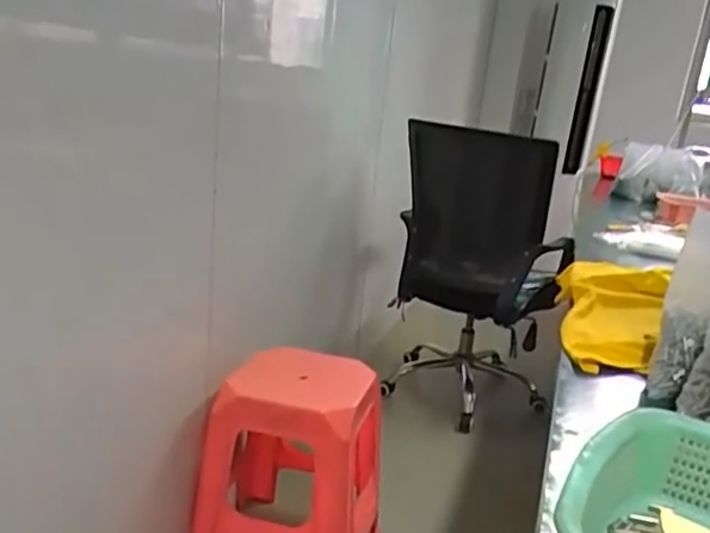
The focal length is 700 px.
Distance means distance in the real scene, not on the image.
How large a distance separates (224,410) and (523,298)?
1.108 m

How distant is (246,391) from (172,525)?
39.2cm

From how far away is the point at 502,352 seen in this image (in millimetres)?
2492

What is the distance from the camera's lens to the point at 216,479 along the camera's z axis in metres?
1.410

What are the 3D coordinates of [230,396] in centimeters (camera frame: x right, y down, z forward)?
(-24.6, 25.8, 137.8)

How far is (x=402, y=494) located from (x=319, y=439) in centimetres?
62.8

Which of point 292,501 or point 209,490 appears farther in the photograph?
point 292,501

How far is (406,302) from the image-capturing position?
7.802 feet

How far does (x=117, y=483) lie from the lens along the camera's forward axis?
1.523 meters

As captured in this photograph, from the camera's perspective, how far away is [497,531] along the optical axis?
1747 millimetres

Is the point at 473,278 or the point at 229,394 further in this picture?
the point at 473,278

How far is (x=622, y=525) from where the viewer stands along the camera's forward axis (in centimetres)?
48.7

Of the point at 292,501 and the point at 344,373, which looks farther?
the point at 292,501

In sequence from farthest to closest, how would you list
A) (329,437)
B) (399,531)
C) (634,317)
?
(399,531) > (329,437) > (634,317)

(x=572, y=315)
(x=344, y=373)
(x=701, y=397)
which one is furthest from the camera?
(x=344, y=373)

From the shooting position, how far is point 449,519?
71.62 inches

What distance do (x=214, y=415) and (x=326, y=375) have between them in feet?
0.818

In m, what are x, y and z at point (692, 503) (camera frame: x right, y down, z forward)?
(0.267, 0.187, 0.525)

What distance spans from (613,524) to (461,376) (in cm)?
195.4

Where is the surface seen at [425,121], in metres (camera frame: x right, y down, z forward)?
(0.210, -0.429, 2.100)

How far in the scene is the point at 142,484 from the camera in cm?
152.0

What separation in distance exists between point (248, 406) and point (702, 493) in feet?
3.216

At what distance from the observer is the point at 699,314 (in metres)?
0.817
